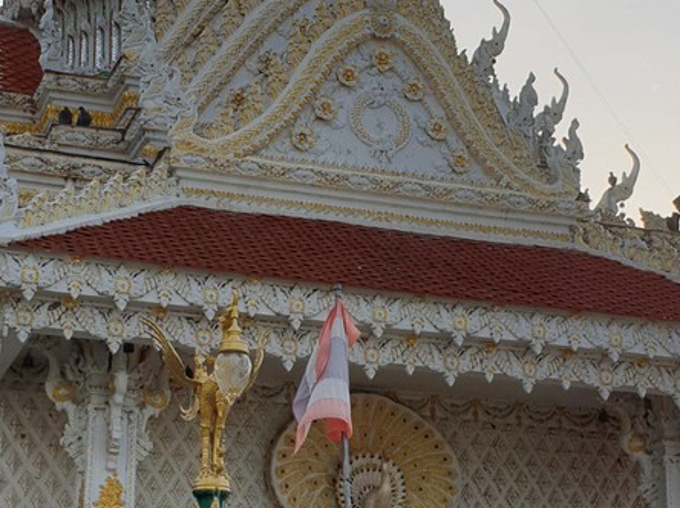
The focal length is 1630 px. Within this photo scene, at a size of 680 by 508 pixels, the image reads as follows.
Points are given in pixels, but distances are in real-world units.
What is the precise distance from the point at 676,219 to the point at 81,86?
702 centimetres

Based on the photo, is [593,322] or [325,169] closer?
[593,322]

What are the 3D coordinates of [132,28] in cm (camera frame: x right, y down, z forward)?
(-202, -219, 1599)

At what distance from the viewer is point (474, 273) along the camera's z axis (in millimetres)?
13733

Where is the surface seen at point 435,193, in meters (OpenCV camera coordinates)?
(0.93, -0.58, 15.90)

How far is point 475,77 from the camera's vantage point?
16663 millimetres

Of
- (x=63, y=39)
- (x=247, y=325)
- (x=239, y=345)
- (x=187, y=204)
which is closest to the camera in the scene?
(x=239, y=345)

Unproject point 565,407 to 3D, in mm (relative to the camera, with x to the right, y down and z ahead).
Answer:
(2111, 1439, 15270)

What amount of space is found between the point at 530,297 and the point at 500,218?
2.96m

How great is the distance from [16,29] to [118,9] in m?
1.40

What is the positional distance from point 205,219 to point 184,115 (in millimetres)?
1604

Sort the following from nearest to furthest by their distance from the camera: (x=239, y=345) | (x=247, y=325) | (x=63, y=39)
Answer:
(x=239, y=345), (x=247, y=325), (x=63, y=39)

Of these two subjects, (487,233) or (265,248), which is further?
(487,233)

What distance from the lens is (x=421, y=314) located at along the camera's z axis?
1274 cm

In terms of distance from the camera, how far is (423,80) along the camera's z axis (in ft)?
53.8

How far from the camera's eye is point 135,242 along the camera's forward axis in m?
12.5

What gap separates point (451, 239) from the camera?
15.3 m

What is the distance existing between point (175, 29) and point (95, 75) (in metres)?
0.97

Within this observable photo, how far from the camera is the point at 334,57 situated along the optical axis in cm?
1605

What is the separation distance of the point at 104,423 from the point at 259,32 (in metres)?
5.06

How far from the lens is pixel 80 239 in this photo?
12.2 meters

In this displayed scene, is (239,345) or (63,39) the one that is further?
(63,39)

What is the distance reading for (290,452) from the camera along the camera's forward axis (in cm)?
1410
